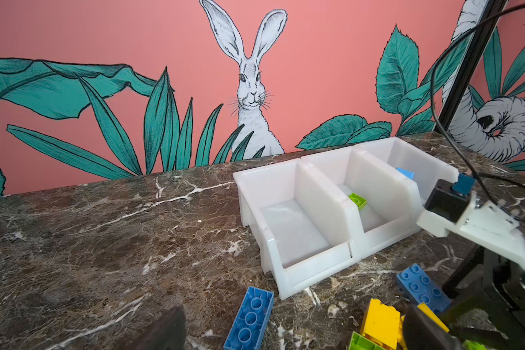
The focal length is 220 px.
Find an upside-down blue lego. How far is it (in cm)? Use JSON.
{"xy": [249, 324], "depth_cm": 23.2}
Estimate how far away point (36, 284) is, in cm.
27.6
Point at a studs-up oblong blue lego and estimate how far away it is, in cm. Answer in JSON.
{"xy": [421, 288], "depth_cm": 27.9}
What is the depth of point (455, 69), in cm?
69.2
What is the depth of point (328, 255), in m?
0.281
